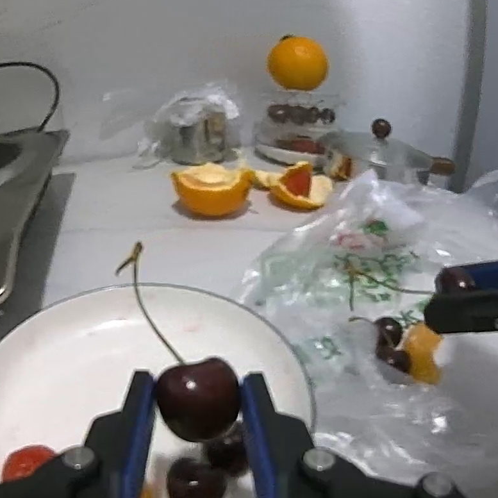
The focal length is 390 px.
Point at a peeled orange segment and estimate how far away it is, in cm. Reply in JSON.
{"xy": [210, 190], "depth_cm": 40.1}
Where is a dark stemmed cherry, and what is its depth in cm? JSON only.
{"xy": [196, 488], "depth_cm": 15.1}
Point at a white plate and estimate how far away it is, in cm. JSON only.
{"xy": [64, 369], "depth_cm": 23.4}
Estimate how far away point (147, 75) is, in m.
0.598
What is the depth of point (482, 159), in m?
0.586
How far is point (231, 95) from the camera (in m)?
0.557
